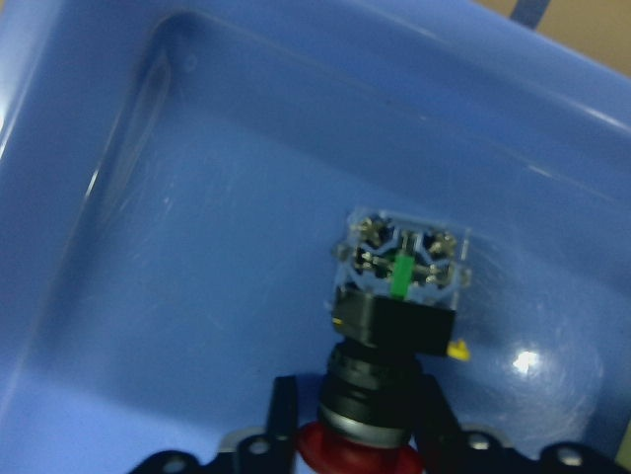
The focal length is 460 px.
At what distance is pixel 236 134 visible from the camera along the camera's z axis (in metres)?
0.15

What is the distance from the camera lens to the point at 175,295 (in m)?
0.15

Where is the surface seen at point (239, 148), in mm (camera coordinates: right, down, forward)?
(-27, -29, 152)

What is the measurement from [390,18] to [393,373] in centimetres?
10.0

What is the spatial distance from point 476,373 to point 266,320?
0.08 meters

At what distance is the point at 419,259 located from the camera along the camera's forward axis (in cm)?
13.2

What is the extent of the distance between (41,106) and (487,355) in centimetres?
16.3

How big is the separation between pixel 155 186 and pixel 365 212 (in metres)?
0.07

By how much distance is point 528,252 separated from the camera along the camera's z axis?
6.28 inches

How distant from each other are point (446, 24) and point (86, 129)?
11.2 cm

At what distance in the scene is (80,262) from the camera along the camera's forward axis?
0.15 meters

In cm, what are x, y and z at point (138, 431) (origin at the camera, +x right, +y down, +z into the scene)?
(-6.3, 6.7, 15.7)

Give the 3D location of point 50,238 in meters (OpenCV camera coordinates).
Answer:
(-0.086, 0.001, 0.146)

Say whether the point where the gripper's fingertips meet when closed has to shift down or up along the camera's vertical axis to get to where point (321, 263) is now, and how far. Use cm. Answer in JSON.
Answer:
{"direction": "up", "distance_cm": 4.9}

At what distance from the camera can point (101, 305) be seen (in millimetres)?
153

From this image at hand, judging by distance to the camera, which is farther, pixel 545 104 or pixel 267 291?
pixel 267 291

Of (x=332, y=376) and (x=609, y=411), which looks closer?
(x=332, y=376)

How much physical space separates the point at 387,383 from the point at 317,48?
0.10 metres

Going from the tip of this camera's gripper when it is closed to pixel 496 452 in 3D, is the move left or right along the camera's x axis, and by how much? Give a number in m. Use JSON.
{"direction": "right", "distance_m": 0.030}

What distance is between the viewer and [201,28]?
0.15 meters

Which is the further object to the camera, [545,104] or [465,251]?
[465,251]

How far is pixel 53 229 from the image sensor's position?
0.15 metres

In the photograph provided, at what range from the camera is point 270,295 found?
0.16 m

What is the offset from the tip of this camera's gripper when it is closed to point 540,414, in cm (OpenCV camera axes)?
(6.8, 0.6, 0.4)

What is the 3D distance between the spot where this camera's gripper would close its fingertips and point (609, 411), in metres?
0.09
